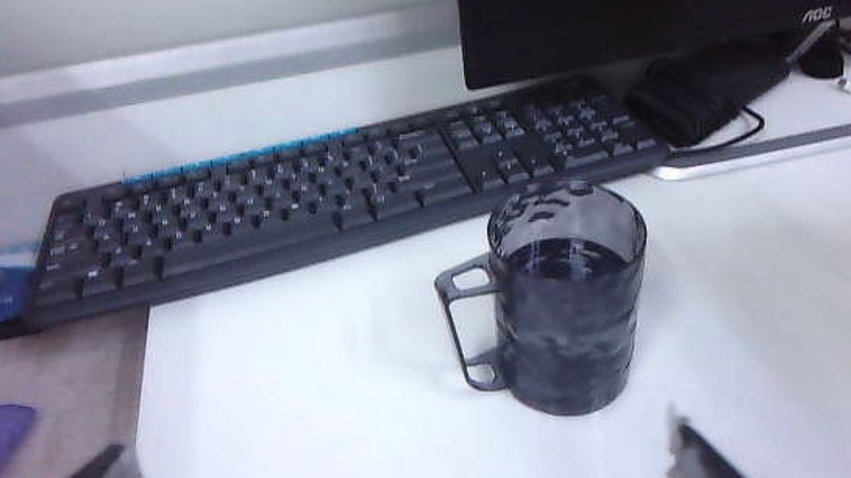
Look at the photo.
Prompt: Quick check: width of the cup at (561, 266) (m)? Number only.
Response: 0.096

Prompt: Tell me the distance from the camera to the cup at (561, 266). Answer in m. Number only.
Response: 0.398

